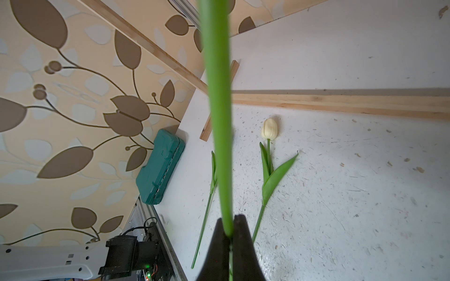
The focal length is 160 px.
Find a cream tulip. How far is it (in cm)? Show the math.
Location: (269, 130)
Opposite edges: (269, 118), (269, 139)
Apparent size = 139 - 118 = 21 px
Actual size ≈ 4.1 cm
Depth = focal length * actual size / apparent size = 160 * 4.1 / 21 = 31.2 cm
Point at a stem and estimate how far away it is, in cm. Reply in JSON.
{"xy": [204, 224], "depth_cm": 39.4}
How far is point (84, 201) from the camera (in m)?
0.603
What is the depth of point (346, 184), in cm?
23.2
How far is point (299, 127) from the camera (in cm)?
31.2
